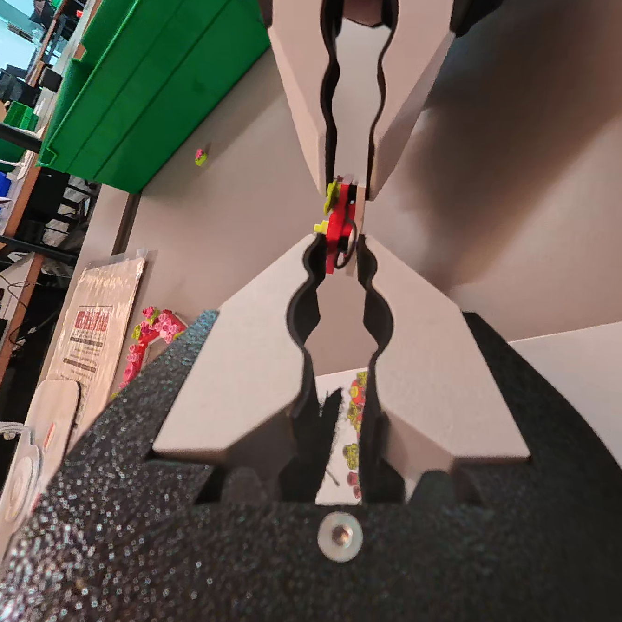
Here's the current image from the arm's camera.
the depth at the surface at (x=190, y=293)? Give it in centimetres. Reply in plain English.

The estimated depth of the surface at (x=190, y=293) from the camera is 32.0 centimetres.

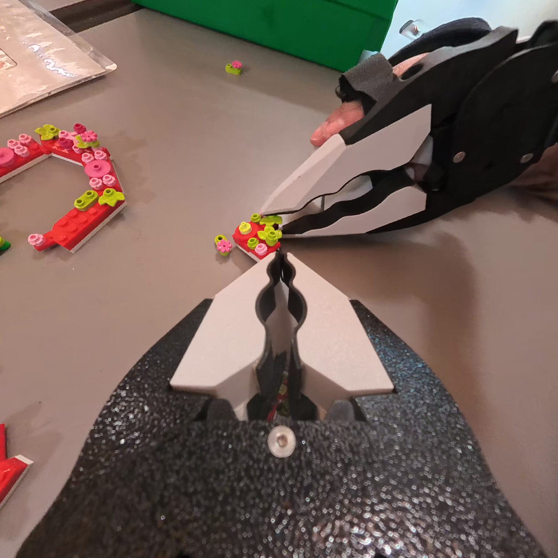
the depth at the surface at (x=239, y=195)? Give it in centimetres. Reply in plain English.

The estimated depth of the surface at (x=239, y=195) from the camera is 18.5 centimetres.

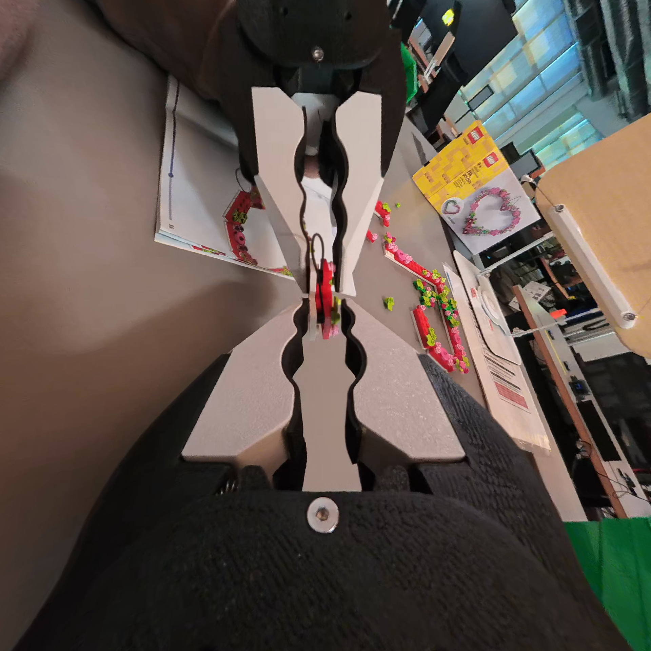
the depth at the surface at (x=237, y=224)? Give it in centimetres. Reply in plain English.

The estimated depth of the surface at (x=237, y=224) from the camera is 20.2 centimetres.

